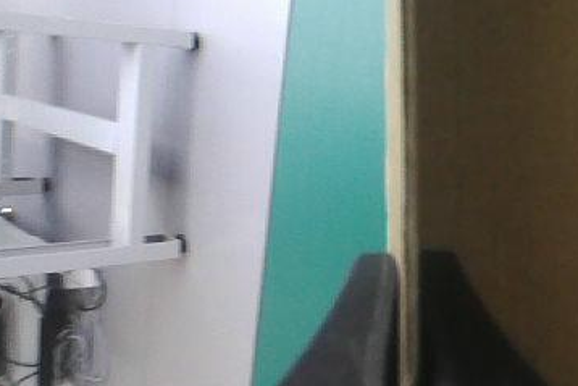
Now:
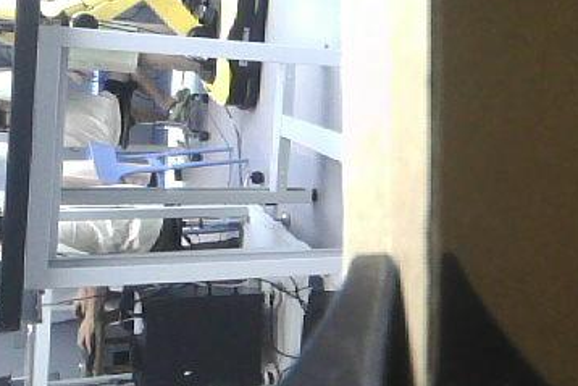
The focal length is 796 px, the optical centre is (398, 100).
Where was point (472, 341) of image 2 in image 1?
on the gripper
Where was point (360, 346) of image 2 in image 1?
on the gripper
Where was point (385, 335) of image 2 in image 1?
on the gripper
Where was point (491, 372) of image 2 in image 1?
on the gripper
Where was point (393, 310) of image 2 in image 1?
on the gripper
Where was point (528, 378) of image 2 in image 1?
on the gripper
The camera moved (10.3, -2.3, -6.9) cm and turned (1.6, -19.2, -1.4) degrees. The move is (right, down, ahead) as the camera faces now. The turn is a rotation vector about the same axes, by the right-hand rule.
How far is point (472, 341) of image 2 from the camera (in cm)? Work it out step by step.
Same point in image 1: it moves with the camera, so can't triangulate
Depth ≈ 8.9 cm
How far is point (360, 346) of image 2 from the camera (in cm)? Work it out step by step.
Same point in image 1: it moves with the camera, so can't triangulate
Depth ≈ 8.9 cm
